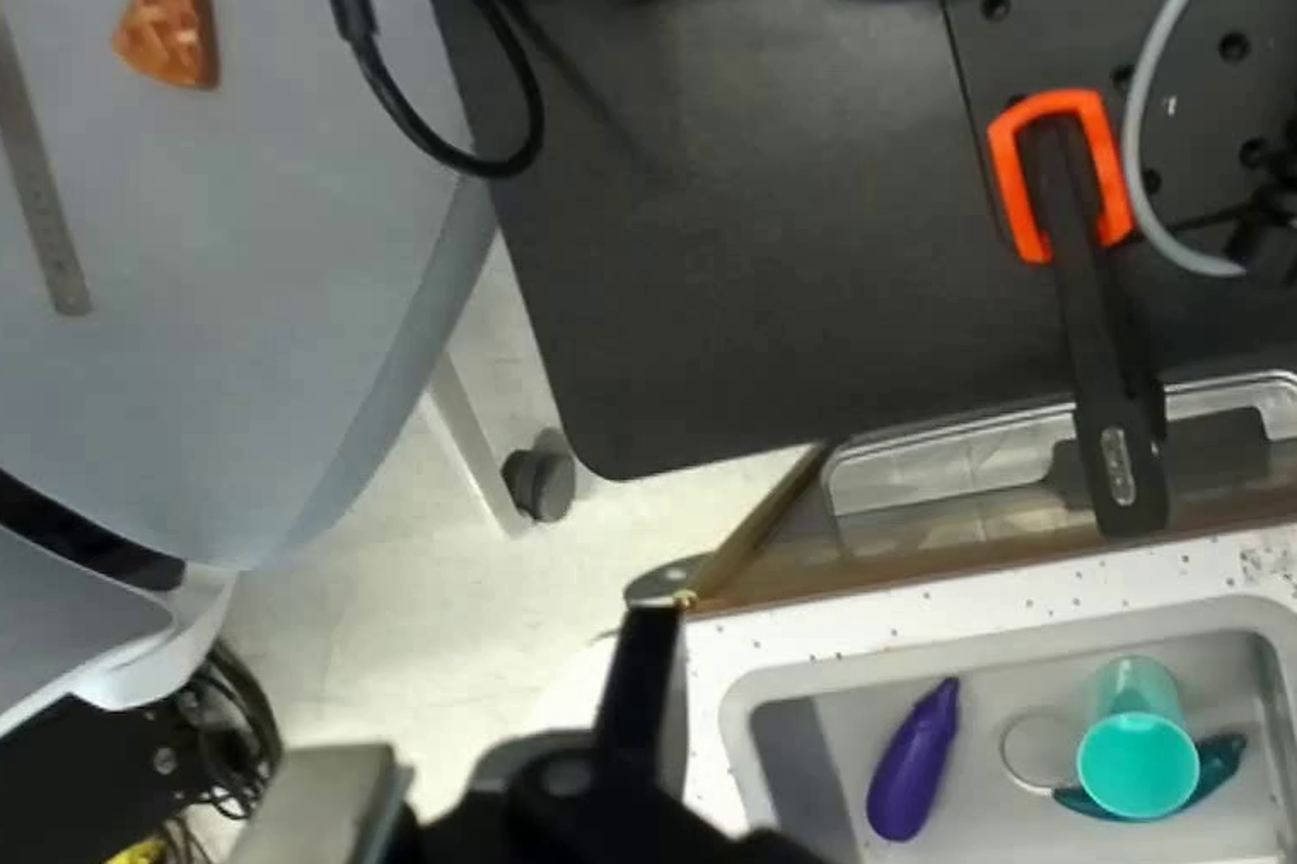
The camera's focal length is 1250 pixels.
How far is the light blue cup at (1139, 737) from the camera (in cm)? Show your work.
Physical size ≈ 4.5 cm
Edges: (1078, 756), (1182, 725)
Apparent size = √((1182 - 1078)² + (756 - 725)²) = 109 px
Distance from the camera = focal length · physical size / apparent size = 1250 · 4.5 / 109 = 51.6 cm
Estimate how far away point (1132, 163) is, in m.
0.29
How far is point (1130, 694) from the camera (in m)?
0.55
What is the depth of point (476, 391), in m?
1.18
